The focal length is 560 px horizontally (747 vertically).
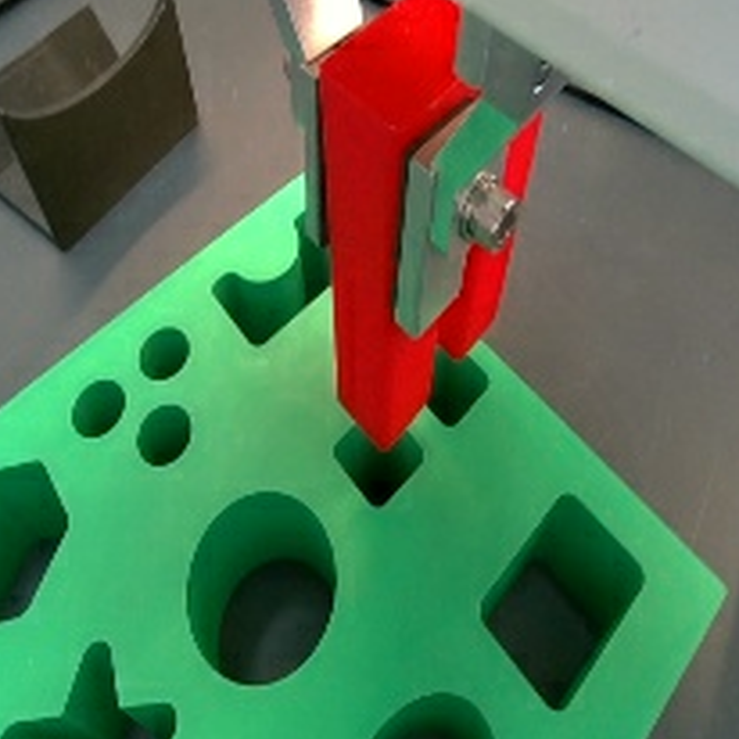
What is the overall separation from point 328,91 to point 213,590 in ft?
0.520

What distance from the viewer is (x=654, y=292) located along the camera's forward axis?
320mm

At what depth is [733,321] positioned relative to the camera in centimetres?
31.0

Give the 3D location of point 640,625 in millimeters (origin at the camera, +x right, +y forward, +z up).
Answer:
(90, 189, -64)

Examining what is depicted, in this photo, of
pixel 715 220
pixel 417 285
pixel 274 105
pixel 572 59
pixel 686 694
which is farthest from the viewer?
pixel 274 105

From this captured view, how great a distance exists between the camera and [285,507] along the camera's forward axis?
0.217 meters

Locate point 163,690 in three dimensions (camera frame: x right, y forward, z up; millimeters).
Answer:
(-67, 179, -78)

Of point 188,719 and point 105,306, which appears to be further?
point 105,306

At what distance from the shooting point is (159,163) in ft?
1.229

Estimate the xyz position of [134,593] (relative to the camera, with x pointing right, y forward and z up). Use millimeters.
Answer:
(-83, 193, -59)

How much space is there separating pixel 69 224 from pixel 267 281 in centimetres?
15.8

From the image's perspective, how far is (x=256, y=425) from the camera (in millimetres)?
224

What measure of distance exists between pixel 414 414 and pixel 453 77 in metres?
0.091

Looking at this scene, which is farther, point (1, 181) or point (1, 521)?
point (1, 181)

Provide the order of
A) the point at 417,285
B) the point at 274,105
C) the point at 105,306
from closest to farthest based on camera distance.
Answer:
the point at 417,285
the point at 105,306
the point at 274,105

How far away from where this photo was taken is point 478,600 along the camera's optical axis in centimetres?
19.3

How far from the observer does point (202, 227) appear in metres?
0.346

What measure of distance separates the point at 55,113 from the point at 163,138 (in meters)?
0.080

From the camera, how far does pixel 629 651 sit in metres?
0.186

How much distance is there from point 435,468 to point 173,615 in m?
0.102

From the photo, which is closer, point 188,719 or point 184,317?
point 188,719

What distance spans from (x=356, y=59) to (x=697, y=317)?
0.264m

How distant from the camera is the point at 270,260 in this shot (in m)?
0.264
